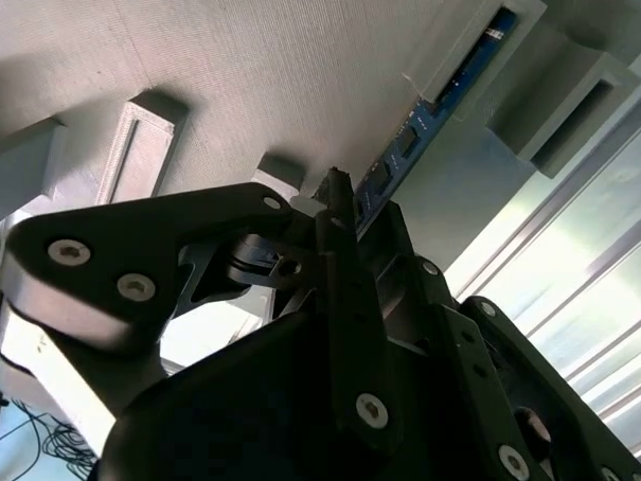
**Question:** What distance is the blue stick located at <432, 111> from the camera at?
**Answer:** 12.2 cm

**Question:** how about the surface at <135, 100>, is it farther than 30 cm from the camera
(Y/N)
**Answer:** N

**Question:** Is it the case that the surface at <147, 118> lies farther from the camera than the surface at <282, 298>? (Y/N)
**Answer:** Y

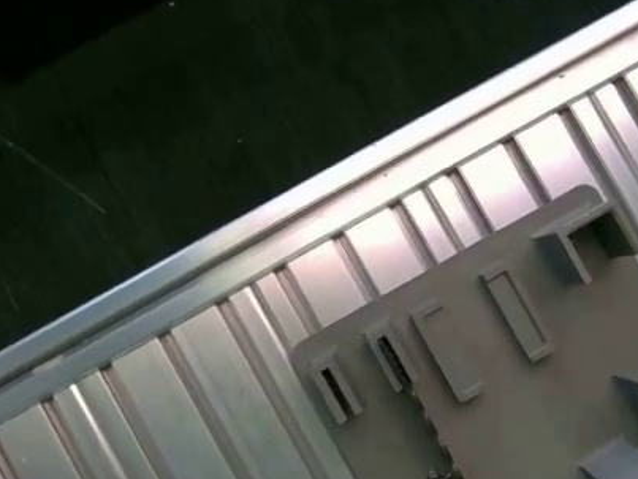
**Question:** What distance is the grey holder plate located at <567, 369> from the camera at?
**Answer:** 35.7 cm

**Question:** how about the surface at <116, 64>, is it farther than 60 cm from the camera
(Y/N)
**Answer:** Y

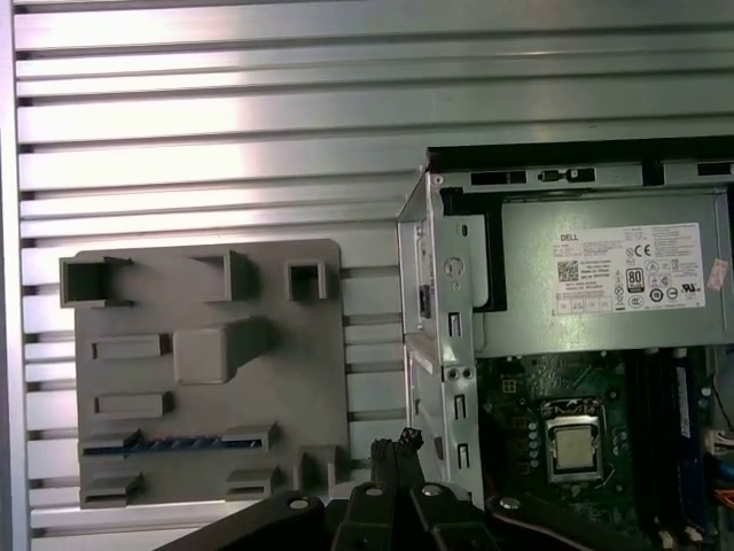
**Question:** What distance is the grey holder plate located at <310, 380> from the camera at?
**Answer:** 37.1 cm

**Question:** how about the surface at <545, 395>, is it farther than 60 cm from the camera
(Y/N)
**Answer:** N

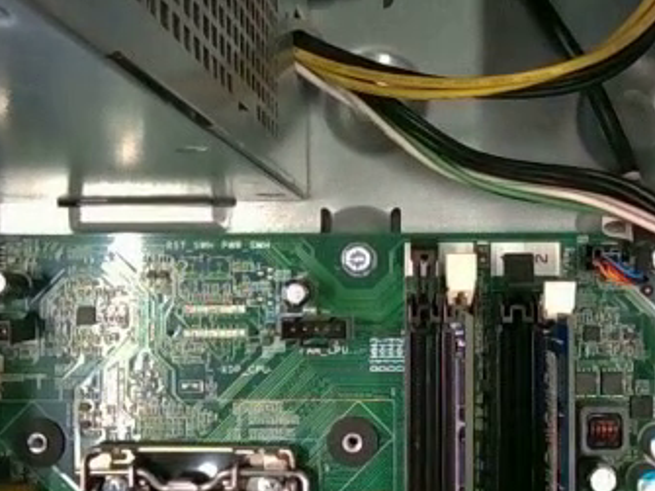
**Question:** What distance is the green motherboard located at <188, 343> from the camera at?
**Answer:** 18.9 cm

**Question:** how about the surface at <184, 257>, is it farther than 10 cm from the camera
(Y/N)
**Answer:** Y

